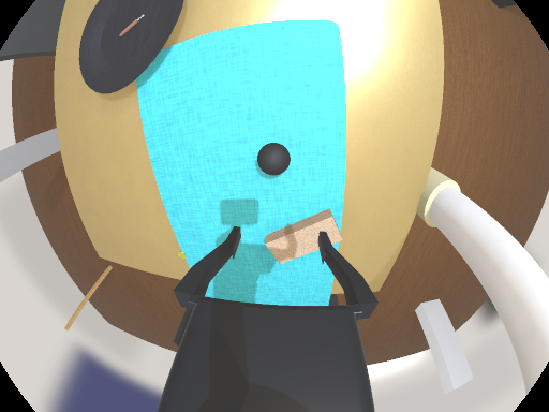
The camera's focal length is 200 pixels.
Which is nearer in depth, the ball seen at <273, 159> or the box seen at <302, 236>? In this photo, of the ball seen at <273, 159> and the box seen at <302, 236>, the one closer to the camera is the ball.
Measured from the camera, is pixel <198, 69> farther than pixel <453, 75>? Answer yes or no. no
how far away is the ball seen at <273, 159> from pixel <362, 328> Taking depth into account, pixel <362, 328> and the ball seen at <273, 159> are 107.6 inches apart.
